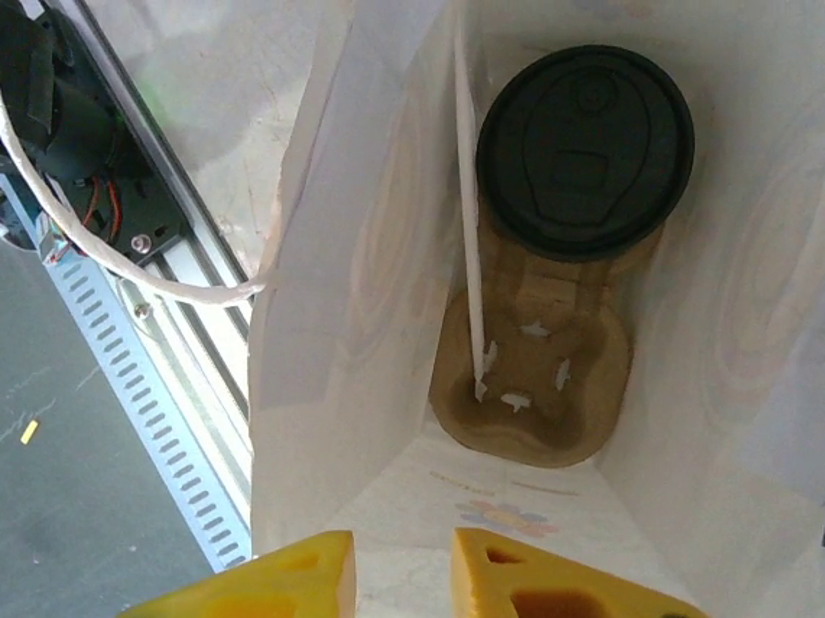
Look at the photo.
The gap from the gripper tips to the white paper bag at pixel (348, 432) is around 113 mm.
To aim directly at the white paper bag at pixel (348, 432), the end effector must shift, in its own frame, down.
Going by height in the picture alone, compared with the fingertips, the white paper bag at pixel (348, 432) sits higher.
